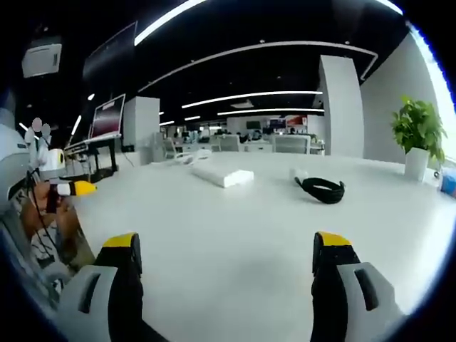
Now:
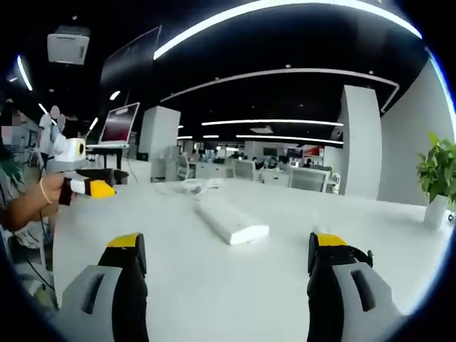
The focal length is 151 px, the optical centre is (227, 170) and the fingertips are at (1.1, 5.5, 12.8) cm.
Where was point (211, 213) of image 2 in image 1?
[204, 169]
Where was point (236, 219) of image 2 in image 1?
[227, 169]
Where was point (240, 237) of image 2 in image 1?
[231, 180]
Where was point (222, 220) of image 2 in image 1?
[214, 171]
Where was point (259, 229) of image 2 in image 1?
[246, 173]
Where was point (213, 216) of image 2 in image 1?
[206, 170]
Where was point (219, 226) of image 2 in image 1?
[212, 175]
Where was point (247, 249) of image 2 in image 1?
[238, 190]
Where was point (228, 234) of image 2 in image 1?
[221, 179]
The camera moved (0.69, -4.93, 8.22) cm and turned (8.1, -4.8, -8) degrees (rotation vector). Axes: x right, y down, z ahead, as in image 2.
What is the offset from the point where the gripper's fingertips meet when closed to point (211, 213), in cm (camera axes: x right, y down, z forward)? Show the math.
Match in image 1: (204, 169)
Lens distortion: small
Corrected for the turn = (204, 169) rotated by (-8.1, 4.8, 8) degrees = (216, 188)
Disparity in y = 188 - 213 = -25 px
Pixels from centre = 188 - 170 = 18 px
Depth = (focal length * move down - pixels from centre * move ahead) / disparity = (151 * (-4.93) - 18 * 8.22) / (-25) = (-744.43 - 147.96) / (-25) = -892.39 / (-25) = 35.7 cm
Right of the camera: about -3.9 cm
Down from the camera: about 10.5 cm
From the fingertips = (right, down, depth) - fingertips = (-3.9, 10.5, 35.7) - (1.1, 5.5, 12.8) = (-5.0, 5.0, 22.9) cm
Between the fingers? no
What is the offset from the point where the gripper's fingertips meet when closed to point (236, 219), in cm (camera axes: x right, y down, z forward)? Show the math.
Match in image 1: (227, 169)
Lens distortion: small
Corrected for the turn = (227, 169) rotated by (-8.1, 4.8, 8) degrees = (238, 191)
Disparity in y = 191 - 219 = -28 px
Pixels from centre = 191 - 170 = 21 px
Depth = (focal length * move down - pixels from centre * move ahead) / disparity = (151 * (-4.93) - 21 * 8.22) / (-28) = (-744.43 - 172.62) / (-28) = -917.05 / (-28) = 32.8 cm
Right of the camera: about 2.2 cm
Down from the camera: about 11.0 cm
From the fingertips = (right, down, depth) - fingertips = (2.2, 11.0, 32.8) - (1.1, 5.5, 12.8) = (1.1, 5.5, 20.0) cm
Between the fingers? no
